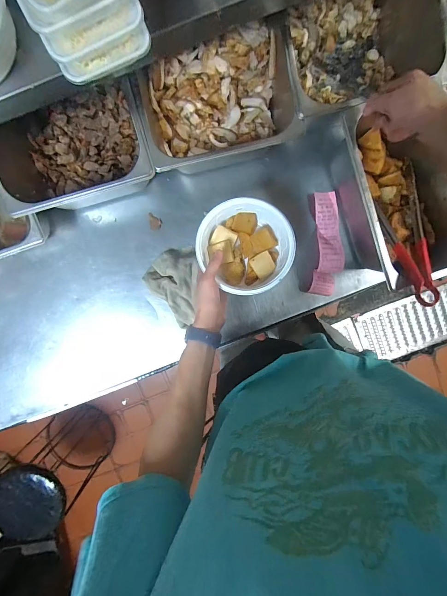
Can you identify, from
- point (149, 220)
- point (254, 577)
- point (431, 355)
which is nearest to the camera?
point (254, 577)

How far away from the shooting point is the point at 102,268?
635mm

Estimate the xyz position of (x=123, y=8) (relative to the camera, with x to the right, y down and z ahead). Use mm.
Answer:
(-112, -323, 313)

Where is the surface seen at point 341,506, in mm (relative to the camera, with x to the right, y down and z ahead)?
(87, 154, 207)

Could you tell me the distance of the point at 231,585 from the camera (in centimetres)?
18.8

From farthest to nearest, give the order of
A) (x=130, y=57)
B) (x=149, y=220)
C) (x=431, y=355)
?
1. (x=431, y=355)
2. (x=149, y=220)
3. (x=130, y=57)

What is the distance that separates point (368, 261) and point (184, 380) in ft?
1.55

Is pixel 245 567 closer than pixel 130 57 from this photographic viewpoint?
Yes

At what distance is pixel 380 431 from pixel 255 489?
0.12 meters

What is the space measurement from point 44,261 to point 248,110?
21.07 inches

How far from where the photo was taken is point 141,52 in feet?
1.13

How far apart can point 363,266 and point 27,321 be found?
2.526 feet

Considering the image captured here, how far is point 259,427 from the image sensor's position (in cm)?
35.0

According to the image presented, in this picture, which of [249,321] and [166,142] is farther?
[249,321]

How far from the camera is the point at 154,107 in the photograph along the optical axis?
51.8 centimetres

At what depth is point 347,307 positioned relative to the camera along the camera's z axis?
1.45 metres

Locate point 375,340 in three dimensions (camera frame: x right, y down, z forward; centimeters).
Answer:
(81.9, 22.7, 151.2)

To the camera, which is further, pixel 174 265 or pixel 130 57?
pixel 174 265

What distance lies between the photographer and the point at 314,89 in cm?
57.3

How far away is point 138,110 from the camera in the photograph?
1.503 ft

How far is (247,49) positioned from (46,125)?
42.9cm

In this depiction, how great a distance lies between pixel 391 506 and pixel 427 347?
167.9cm

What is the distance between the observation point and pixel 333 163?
0.59 m
